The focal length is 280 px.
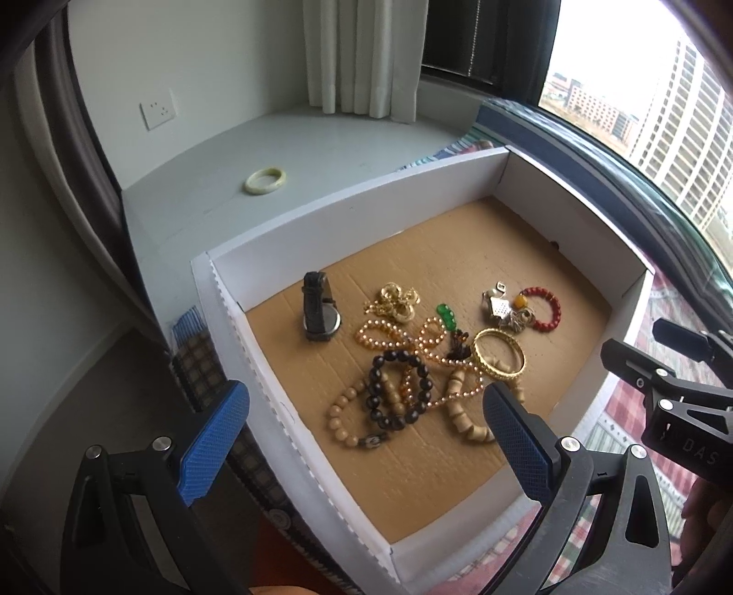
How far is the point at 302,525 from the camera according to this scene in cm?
18.6

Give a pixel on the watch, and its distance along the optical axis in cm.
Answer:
(319, 314), 25.4 cm

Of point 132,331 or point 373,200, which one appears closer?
point 373,200

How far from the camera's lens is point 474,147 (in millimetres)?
502

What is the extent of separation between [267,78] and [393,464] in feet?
3.10

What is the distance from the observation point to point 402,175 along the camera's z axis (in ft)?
0.97

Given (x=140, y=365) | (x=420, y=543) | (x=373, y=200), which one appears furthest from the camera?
(x=140, y=365)

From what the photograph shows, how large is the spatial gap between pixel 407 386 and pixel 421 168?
9.74 inches

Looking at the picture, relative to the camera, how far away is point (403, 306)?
1.000 ft

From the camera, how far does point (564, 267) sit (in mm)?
358

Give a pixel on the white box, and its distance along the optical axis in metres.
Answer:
(358,206), 0.291 metres

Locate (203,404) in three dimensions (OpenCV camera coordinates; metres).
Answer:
(-0.166, 0.104, 0.245)

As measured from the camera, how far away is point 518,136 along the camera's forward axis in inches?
19.63

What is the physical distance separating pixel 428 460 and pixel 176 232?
0.50 meters

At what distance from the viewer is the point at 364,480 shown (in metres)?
0.21

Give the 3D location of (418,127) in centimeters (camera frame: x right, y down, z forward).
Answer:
(14.0, -45.6, 62.1)

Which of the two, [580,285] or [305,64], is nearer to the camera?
[580,285]

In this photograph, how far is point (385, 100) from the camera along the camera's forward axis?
1.967 feet

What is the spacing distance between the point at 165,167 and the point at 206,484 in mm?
802
